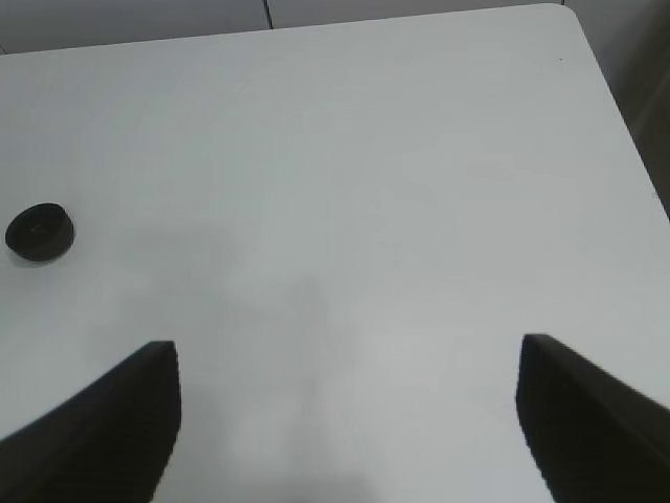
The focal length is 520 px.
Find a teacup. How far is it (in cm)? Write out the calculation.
Location: (40, 233)
Endpoints: (27, 208), (52, 260)
Apparent size = sqrt((52 - 27)**2 + (260 - 208)**2) = 58 px
Actual size ~ 5.0 cm
Distance from the camera = focal length * actual size / apparent size = 520 * 5.0 / 58 = 44.8 cm
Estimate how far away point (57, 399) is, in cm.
36.2
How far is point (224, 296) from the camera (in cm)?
40.0
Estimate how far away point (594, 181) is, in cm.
43.9
